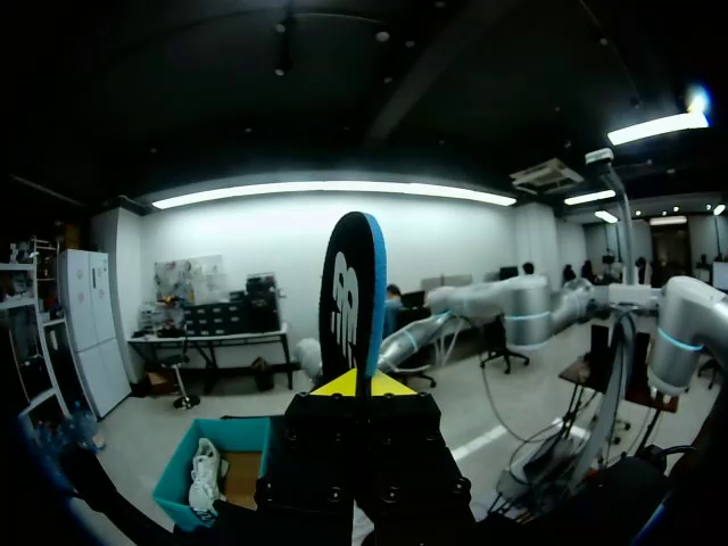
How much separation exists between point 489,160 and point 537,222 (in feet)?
5.264

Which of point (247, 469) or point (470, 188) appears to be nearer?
point (247, 469)

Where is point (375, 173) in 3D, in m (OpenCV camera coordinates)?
(0.155, -1.459, 3.097)

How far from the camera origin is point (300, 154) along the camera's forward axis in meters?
2.812

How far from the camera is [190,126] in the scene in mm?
1916

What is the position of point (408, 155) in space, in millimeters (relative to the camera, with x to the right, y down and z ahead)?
(664, -1861, 3233)

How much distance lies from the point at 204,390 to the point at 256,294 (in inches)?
59.48

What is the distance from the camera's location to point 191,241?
8.909ft

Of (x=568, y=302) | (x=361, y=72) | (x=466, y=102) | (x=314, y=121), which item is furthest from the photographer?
(x=314, y=121)

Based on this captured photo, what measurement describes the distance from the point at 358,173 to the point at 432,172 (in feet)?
3.901

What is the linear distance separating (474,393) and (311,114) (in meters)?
3.684

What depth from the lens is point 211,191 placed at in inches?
91.44

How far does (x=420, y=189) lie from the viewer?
3.202 m

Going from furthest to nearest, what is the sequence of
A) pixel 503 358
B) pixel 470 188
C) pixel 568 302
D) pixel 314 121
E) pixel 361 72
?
pixel 470 188 → pixel 503 358 → pixel 314 121 → pixel 361 72 → pixel 568 302

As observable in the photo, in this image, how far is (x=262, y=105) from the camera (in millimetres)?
1988

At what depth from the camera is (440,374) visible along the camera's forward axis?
8.819 feet

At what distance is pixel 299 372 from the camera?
3.076 meters

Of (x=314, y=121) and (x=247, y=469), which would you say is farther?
(x=314, y=121)

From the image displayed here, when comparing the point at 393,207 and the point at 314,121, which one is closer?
the point at 314,121

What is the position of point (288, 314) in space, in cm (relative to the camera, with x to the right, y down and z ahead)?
(-100.9, 46.8, 304.5)

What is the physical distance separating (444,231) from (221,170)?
11.440ft

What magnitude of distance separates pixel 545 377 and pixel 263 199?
4.264m

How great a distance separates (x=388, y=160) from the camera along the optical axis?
10.350 feet
